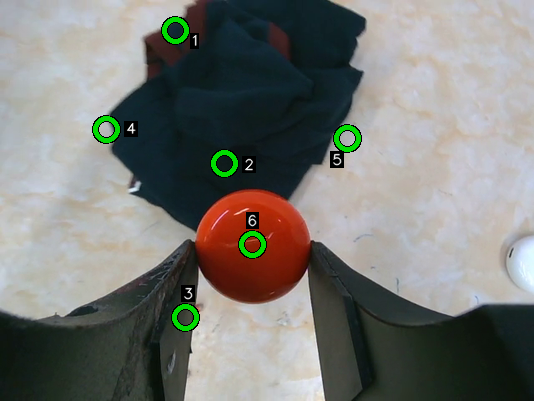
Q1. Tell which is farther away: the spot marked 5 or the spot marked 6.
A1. spot marked 5

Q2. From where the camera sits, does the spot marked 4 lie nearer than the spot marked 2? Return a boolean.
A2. false

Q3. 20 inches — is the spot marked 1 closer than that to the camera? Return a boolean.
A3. true

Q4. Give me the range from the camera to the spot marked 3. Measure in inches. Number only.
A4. 4.5

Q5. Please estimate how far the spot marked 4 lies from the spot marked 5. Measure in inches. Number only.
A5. 9.3

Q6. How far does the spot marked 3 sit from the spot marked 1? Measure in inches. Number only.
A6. 10.9

